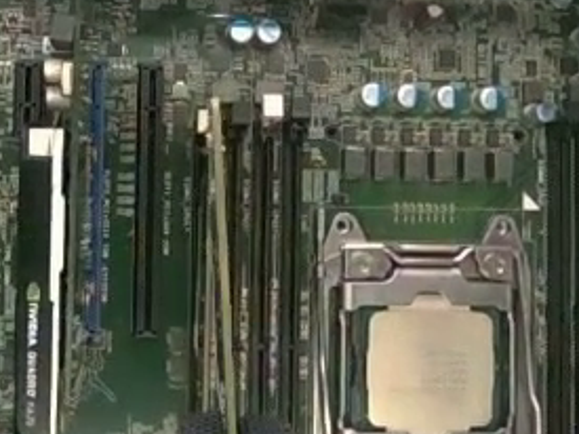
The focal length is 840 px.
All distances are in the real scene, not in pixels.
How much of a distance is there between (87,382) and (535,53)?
0.193m

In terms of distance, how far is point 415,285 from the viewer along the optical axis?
0.294 metres

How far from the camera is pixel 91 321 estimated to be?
0.276 metres

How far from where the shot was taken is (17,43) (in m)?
0.271

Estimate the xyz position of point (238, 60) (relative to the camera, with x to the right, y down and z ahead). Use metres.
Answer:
(-0.018, -0.054, 0.285)

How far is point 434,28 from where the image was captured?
297mm

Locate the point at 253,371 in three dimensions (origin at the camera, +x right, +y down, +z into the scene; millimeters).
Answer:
(-13, 51, 287)

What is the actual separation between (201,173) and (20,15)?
82mm

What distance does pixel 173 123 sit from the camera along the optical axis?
0.282m

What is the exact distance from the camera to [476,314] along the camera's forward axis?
0.975 feet

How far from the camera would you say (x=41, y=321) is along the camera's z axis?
8.25 inches

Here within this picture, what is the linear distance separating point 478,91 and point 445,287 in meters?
0.068

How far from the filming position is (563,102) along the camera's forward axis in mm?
307

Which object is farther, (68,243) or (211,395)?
(211,395)

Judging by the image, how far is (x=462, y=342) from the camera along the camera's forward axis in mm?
297

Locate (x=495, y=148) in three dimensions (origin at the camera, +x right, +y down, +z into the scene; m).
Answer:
(0.071, -0.025, 0.302)

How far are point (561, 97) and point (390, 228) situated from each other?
77 mm

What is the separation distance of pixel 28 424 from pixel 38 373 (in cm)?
1.3

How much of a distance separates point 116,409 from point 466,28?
7.04 inches

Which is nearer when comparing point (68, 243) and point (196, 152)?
point (68, 243)
